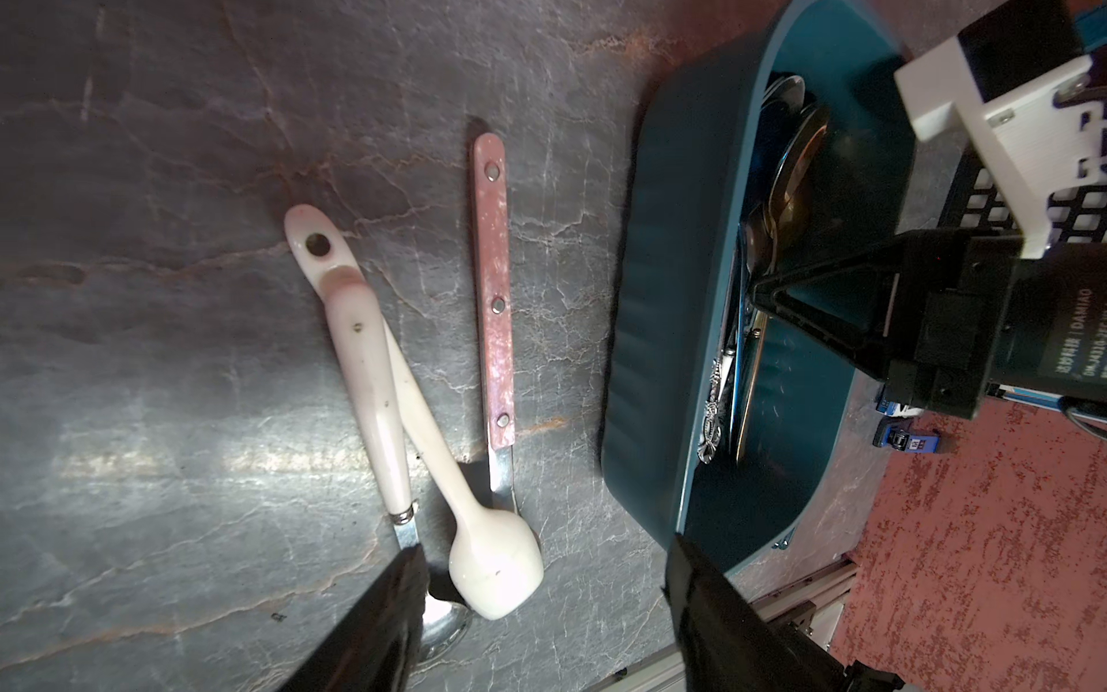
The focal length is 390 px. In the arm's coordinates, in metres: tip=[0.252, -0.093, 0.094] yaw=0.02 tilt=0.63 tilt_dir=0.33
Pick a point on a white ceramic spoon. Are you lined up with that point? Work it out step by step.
White ceramic spoon: pixel (497, 568)
Spot straight below the gripper: (444, 436)
Offset right in the picture: about 0.012 m
Offset up in the picture: about -0.055 m
Picture right, in the arm's axes = (cos(yaw), sin(yaw)) = (cos(0.02), sin(0.02)) = (1.000, 0.020)
Picture up, in the arm's axes = (-sin(yaw), cos(yaw)) = (-0.020, 1.000)
Move = offset right * picture right + offset up * picture up = 0.012 * (1.000, 0.020) + (-0.055) * (-0.020, 1.000) = (0.013, -0.055) m
Goal = tip + move = (0.252, -0.093) + (0.013, -0.055) = (0.265, -0.148) m
Length of the move = sqrt(0.013^2 + (-0.055)^2) = 0.057 m
Lined up (within 0.02 m)? 0.057 >= 0.02, so no
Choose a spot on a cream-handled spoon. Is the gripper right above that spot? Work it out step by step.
Cream-handled spoon: pixel (365, 360)
Spot straight below the gripper: (444, 436)
Offset right in the picture: about -0.025 m
Offset up in the picture: about 0.036 m
Picture right, in the arm's axes = (cos(yaw), sin(yaw)) = (cos(0.02), sin(0.02)) = (1.000, 0.020)
Picture up, in the arm's axes = (-sin(yaw), cos(yaw)) = (-0.020, 1.000)
Move = offset right * picture right + offset up * picture up = -0.025 * (1.000, 0.020) + 0.036 * (-0.020, 1.000) = (-0.026, 0.035) m
Goal = tip + move = (0.252, -0.093) + (-0.026, 0.035) = (0.226, -0.058) m
Length of the move = sqrt((-0.026)^2 + 0.035^2) = 0.044 m
Lined up (within 0.02 m)? 0.044 >= 0.02, so no
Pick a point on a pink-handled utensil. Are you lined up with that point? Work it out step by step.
Pink-handled utensil: pixel (494, 288)
Spot straight below the gripper: (444, 436)
Offset right in the picture: about 0.024 m
Offset up in the picture: about 0.053 m
Picture right, in the arm's axes = (cos(yaw), sin(yaw)) = (cos(0.02), sin(0.02)) = (1.000, 0.020)
Picture up, in the arm's axes = (-sin(yaw), cos(yaw)) = (-0.020, 1.000)
Move = offset right * picture right + offset up * picture up = 0.024 * (1.000, 0.020) + 0.053 * (-0.020, 1.000) = (0.023, 0.053) m
Goal = tip + move = (0.252, -0.093) + (0.023, 0.053) = (0.275, -0.040) m
Length of the move = sqrt(0.023^2 + 0.053^2) = 0.058 m
Lined up (within 0.02 m)? 0.058 >= 0.02, so no
